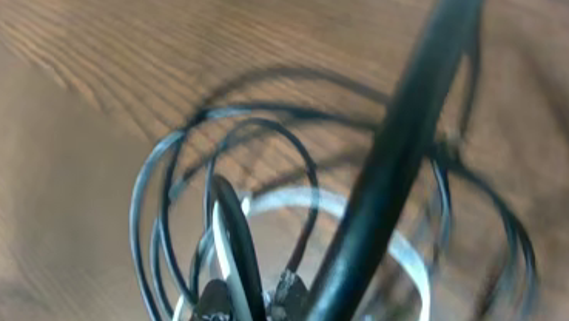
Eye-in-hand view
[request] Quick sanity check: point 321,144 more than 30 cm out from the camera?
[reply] Yep.
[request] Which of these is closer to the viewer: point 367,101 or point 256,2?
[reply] point 367,101
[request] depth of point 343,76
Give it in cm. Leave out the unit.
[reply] 36.5
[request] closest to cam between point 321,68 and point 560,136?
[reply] point 560,136
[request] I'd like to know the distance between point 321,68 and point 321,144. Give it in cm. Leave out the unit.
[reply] 5.8
